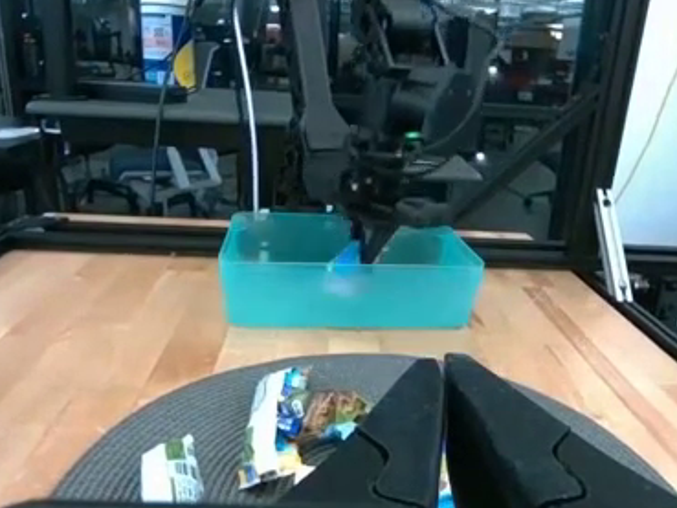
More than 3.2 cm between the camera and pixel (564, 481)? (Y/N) Y
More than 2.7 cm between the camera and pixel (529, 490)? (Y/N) Y
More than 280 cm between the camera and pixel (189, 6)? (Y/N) N
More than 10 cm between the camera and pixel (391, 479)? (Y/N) N
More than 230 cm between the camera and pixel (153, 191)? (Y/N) N
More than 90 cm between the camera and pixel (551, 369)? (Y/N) N
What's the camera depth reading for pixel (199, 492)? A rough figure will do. about 33 cm
